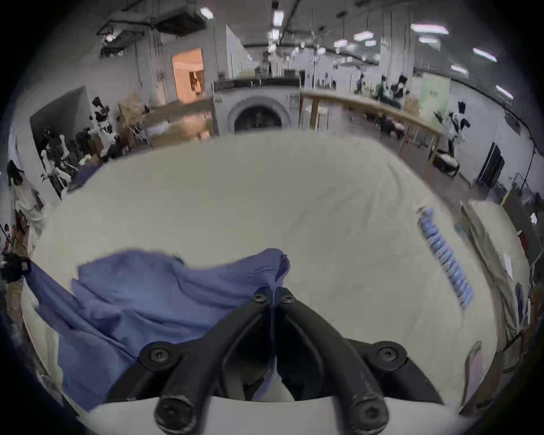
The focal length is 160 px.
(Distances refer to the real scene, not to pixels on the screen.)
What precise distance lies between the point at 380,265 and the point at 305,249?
0.463 feet

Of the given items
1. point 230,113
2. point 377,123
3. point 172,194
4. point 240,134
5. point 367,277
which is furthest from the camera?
point 377,123

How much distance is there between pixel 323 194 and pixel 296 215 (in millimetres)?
97

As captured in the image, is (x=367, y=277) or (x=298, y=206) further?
(x=298, y=206)

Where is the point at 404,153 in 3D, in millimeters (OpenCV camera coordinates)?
(2383, -1150, 2142)

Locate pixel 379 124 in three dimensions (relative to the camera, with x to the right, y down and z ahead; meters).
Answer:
(2.451, -2.135, 2.780)

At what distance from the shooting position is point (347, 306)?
0.197m

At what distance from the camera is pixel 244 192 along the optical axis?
0.371 metres

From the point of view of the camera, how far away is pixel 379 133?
289.4 cm

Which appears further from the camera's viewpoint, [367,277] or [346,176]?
[346,176]

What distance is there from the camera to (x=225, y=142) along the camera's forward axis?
60.9 cm

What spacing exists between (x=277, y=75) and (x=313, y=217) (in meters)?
1.032

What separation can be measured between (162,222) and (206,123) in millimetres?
1555

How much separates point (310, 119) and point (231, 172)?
948 millimetres

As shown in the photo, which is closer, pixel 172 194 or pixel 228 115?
pixel 172 194

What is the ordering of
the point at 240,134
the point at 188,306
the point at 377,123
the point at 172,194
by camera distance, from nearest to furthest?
1. the point at 188,306
2. the point at 172,194
3. the point at 240,134
4. the point at 377,123

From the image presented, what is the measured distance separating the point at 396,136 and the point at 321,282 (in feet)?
13.447

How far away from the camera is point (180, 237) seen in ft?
0.934

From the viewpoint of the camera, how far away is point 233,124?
103.2 centimetres

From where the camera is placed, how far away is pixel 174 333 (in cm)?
13.4

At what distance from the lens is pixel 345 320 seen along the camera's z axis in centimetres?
18.3

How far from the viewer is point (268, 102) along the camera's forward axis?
915 millimetres

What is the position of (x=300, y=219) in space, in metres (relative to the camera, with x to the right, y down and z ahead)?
(0.055, 0.004, 0.311)
